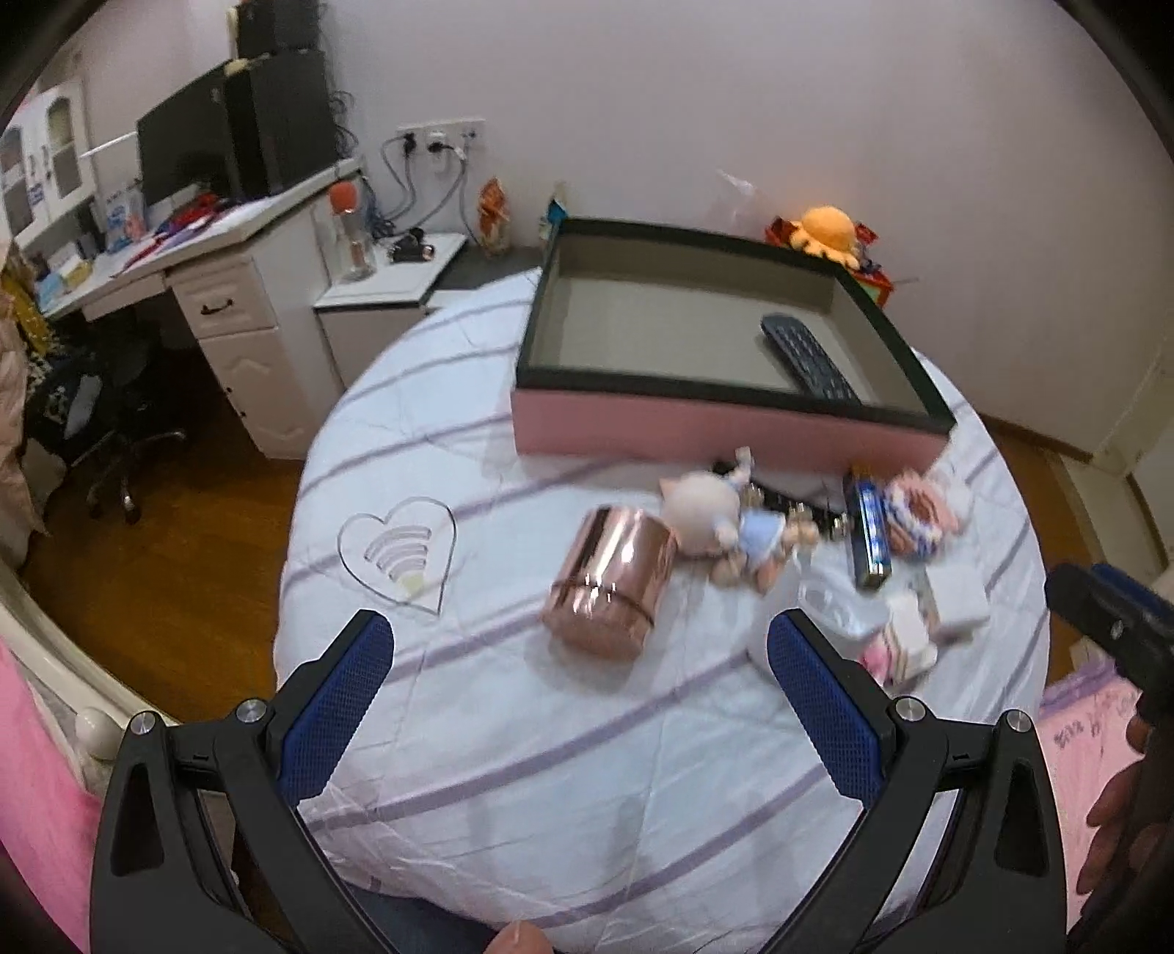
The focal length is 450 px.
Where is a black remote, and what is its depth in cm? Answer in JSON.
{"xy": [789, 336], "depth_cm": 31.5}
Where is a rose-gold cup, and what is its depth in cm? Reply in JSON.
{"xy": [605, 594], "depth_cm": 16.6}
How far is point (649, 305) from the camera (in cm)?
36.2
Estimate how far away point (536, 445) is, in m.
0.253
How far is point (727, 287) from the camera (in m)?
0.390
